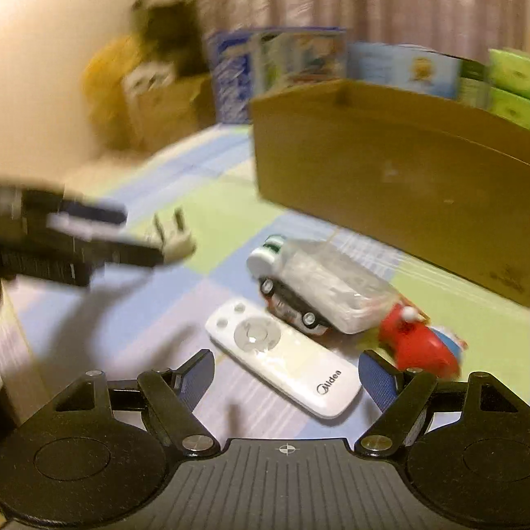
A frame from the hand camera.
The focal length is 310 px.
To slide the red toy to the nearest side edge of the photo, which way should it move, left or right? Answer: right
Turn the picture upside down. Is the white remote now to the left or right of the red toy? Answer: right
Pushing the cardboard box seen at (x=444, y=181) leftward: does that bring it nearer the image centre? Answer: yes
